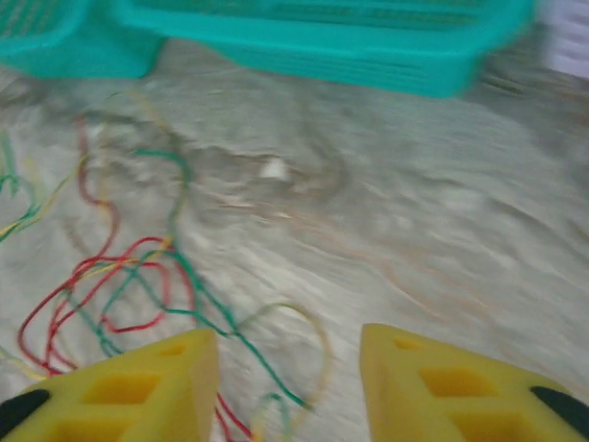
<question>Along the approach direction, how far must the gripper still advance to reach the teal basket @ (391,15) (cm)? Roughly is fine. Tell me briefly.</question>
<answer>26 centimeters in the pointing direction.</answer>
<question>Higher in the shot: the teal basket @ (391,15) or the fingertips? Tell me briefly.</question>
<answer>In the shot, the teal basket @ (391,15) appears higher than the fingertips.</answer>
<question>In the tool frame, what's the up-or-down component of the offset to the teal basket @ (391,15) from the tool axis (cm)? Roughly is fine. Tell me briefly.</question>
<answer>Approximately 6 centimeters up.</answer>
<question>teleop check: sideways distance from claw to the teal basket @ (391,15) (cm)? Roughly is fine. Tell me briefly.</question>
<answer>That's 8 centimeters to the right.</answer>
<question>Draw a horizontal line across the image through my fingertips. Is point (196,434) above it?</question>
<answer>No.</answer>
